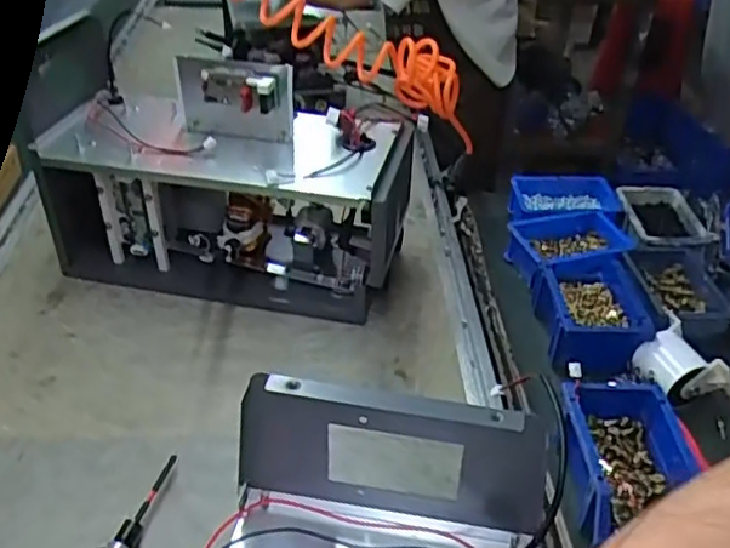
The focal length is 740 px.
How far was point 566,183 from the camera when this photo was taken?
112.6 cm

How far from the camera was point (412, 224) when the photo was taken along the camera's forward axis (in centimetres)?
113.9

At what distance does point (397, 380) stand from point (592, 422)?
9.08 inches

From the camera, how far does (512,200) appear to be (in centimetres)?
113.4

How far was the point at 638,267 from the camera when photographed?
3.123 ft

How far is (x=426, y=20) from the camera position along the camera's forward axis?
1428 millimetres

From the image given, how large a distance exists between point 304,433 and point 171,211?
2.083 feet

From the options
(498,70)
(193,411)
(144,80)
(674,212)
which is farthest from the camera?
(144,80)

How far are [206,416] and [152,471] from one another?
0.279 feet

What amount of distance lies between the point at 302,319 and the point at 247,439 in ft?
1.556

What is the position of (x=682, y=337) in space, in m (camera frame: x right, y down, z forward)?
(0.355, 0.071, 0.830)

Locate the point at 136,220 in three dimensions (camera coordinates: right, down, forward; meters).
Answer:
(-0.304, -0.072, 0.984)

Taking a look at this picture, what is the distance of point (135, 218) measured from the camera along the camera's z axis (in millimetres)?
982

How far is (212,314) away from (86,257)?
0.206 meters

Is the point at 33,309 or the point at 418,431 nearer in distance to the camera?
the point at 418,431

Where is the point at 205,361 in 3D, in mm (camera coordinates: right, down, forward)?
(-189, 104, 877)

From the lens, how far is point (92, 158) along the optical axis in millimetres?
908

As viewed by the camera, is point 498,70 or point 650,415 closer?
point 650,415

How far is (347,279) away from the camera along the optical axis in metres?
0.977

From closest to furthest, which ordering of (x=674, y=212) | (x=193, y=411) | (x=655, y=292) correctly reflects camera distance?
1. (x=193, y=411)
2. (x=655, y=292)
3. (x=674, y=212)

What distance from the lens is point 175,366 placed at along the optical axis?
86.6 cm

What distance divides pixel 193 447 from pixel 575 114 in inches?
84.90

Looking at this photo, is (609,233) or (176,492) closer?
(176,492)
